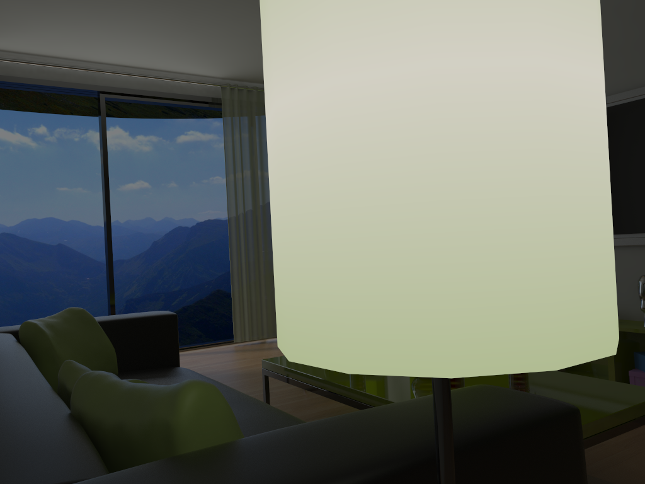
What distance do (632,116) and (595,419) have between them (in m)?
2.30

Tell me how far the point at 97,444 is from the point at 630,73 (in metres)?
3.56

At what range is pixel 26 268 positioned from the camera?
1014cm

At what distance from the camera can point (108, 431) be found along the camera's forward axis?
1.04 m

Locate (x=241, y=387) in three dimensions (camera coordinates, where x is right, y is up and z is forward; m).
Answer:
(-0.55, -0.99, 3.81)

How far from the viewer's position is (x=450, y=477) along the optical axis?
480 mm

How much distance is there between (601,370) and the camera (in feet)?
11.7

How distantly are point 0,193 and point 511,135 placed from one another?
443 inches

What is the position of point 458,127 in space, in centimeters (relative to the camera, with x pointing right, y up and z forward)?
(9, 7, 35)

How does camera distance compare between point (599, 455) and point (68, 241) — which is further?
point (68, 241)

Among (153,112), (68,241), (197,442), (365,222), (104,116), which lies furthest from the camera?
(153,112)

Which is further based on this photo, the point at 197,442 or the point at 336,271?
the point at 197,442

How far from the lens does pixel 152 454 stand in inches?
36.5

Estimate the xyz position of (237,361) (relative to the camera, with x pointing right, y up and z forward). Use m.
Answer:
(-0.72, -1.01, 4.72)

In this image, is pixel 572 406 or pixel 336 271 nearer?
pixel 336 271

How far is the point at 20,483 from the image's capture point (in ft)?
2.58

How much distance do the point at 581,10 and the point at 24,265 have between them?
36.9 ft

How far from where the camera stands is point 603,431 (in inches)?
70.0

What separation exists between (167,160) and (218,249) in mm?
2068

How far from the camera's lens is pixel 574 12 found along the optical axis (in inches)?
15.0

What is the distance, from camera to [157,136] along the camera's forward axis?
37.0ft

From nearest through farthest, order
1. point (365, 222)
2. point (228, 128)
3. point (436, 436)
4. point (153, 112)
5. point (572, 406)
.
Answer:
point (365, 222) < point (436, 436) < point (572, 406) < point (228, 128) < point (153, 112)

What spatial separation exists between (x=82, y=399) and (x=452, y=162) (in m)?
1.03
